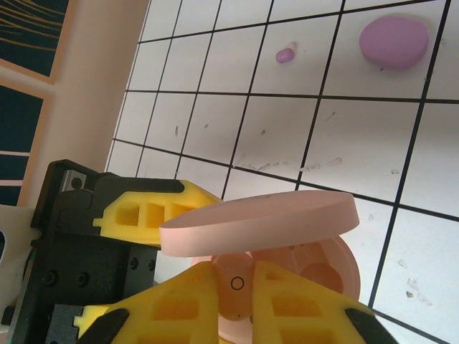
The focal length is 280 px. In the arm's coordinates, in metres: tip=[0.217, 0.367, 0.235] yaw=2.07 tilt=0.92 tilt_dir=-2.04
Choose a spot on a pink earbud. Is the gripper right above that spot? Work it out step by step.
Pink earbud: at (237, 290)
Going straight down, the gripper lands at: (235, 279)
Error right in the image ≈ 0.003 m
Error up in the image ≈ -0.003 m
Image right, in the arm's axes = (cos(yaw), sin(yaw)) = (cos(2.07), sin(2.07)) = (-0.479, 0.878)
Image up, in the arm's axes = (-sin(yaw), cos(yaw)) = (-0.878, -0.479)
Move = error right × image right + error up × image up = 0.003 × (-0.479, 0.878) + (-0.003) × (-0.878, -0.479) = (0.001, 0.004) m
New position = tip + move = (0.217, 0.367) + (0.001, 0.004) = (0.218, 0.371) m
Distance to move = √(0.001² + 0.004²) = 0.004 m
Lined up (within 0.02 m)? 0.004 < 0.02, so yes
